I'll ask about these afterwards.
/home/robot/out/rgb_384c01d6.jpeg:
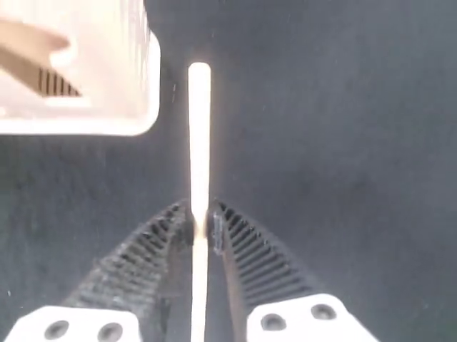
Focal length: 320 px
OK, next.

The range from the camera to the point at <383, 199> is 22.1 cm.
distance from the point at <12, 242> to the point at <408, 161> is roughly 26.4 cm
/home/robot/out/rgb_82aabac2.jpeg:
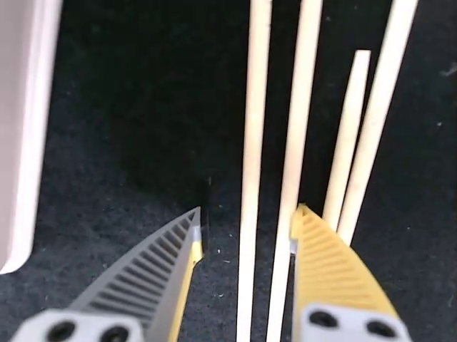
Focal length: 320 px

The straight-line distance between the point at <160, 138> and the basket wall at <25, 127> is 4.6 cm.
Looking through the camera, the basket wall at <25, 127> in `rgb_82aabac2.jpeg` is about 11.2 cm away.
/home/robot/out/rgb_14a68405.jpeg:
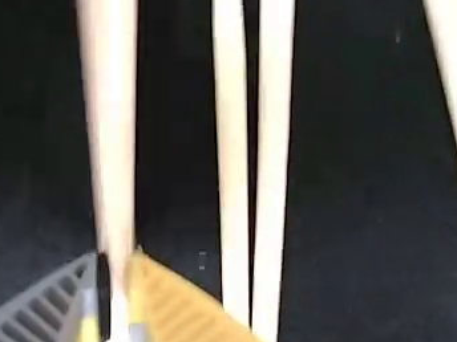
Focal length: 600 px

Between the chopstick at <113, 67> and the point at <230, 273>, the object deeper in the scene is the point at <230, 273>.
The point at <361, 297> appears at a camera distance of 14.7 cm.
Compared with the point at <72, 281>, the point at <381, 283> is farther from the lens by 3.3 cm.
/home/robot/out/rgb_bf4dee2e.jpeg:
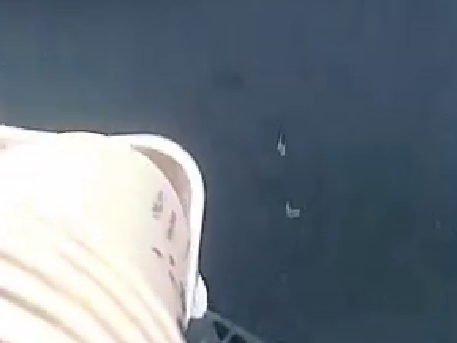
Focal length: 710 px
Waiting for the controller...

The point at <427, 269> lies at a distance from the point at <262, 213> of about 8.4 cm.
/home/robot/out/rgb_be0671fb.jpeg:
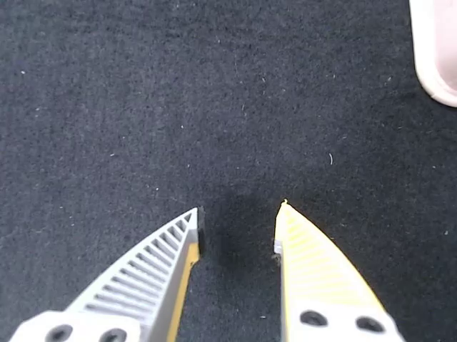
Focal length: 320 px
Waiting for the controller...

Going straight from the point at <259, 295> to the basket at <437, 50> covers 13.3 cm.
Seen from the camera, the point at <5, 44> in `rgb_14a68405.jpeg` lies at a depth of 11.3 cm.
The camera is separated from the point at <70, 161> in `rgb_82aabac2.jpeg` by 11.8 cm.
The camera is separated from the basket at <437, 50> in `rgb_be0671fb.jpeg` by 14.2 cm.
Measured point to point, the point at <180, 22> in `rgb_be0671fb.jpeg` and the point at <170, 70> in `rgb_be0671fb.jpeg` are 2.4 cm apart.
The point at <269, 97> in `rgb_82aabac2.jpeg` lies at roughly 10.7 cm from the camera.
